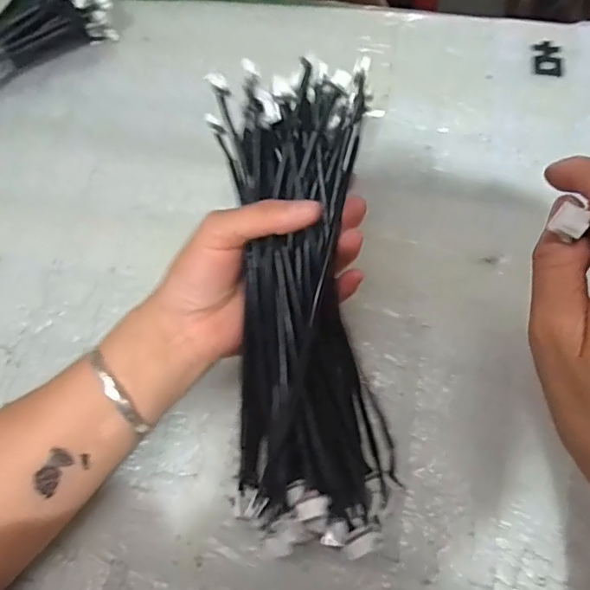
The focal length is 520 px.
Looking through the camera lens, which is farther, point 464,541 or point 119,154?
point 119,154

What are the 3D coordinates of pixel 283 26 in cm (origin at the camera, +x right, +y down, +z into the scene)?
(-1.1, -25.2, 49.0)

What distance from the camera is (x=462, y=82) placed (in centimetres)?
44.9

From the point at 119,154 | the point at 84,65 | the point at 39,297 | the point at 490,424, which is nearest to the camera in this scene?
the point at 490,424

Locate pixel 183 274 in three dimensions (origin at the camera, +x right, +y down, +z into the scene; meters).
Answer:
(-0.061, -0.011, 0.284)

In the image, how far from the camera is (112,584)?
1.001ft

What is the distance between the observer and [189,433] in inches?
13.30

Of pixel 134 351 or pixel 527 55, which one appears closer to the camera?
pixel 134 351

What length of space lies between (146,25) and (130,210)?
207mm

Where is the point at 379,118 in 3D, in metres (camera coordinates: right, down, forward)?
(0.070, -0.146, 0.433)

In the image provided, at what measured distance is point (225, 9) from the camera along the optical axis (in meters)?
0.499

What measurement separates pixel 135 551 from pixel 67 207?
0.830 ft

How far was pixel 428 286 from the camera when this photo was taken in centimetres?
38.0

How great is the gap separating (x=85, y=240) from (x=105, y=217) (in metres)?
0.023

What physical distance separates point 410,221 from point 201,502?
248 mm

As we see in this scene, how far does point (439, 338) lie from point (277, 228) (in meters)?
0.154

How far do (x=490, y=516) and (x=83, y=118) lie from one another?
42.7 centimetres

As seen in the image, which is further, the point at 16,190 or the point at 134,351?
the point at 16,190

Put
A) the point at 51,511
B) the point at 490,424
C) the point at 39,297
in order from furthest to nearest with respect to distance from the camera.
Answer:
1. the point at 39,297
2. the point at 490,424
3. the point at 51,511

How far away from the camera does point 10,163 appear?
16.33 inches

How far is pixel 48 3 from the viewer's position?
1.436ft

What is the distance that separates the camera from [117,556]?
0.311 meters

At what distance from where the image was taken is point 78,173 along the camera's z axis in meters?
0.415
